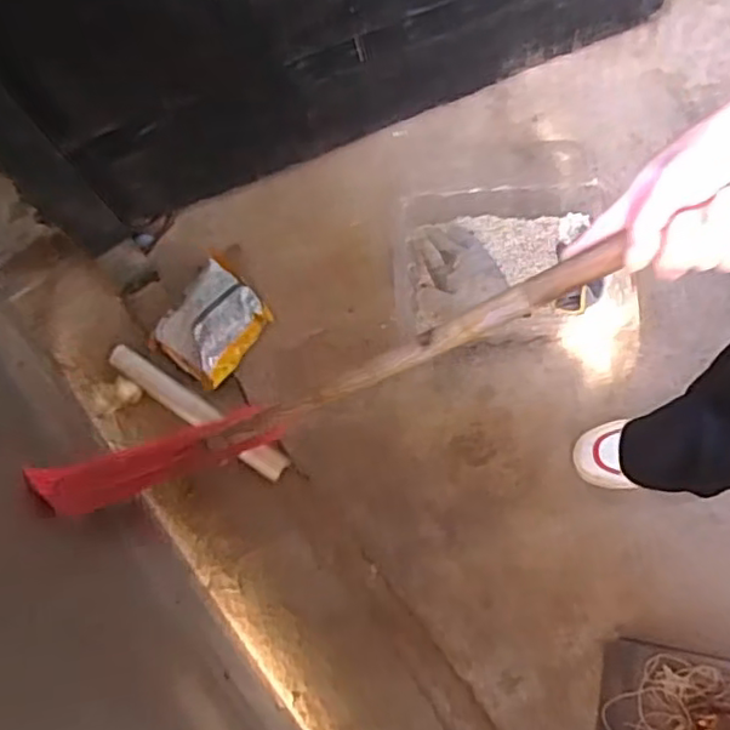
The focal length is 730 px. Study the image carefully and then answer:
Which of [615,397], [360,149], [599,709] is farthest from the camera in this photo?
[360,149]

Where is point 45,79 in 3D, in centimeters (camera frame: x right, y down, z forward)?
(-35.3, -31.9, 93.0)

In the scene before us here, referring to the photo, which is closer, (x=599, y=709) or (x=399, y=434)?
(x=599, y=709)

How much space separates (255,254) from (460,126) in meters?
0.392

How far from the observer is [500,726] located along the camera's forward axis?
3.042 ft

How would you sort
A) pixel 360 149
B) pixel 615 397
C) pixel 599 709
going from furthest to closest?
pixel 360 149, pixel 615 397, pixel 599 709

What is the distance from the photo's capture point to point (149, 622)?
948 millimetres

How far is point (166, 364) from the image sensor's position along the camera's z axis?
3.797ft

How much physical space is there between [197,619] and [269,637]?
0.101 m

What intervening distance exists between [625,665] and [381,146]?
877mm

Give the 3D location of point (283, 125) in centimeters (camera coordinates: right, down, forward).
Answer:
(-11.1, -34.7, 114.5)

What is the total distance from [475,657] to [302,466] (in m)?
0.366

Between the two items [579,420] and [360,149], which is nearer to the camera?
[579,420]

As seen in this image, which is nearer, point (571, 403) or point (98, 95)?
point (98, 95)

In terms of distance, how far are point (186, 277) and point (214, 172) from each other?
16.7 centimetres

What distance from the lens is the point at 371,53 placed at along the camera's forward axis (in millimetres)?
1081

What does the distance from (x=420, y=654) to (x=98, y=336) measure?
0.666 metres

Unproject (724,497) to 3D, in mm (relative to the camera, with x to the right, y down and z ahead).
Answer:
(512, 188, 967)

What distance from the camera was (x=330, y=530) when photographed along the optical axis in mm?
1043

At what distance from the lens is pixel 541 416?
1.074 m

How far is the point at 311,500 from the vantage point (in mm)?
1063

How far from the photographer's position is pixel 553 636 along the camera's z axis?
0.960m

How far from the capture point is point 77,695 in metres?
0.897
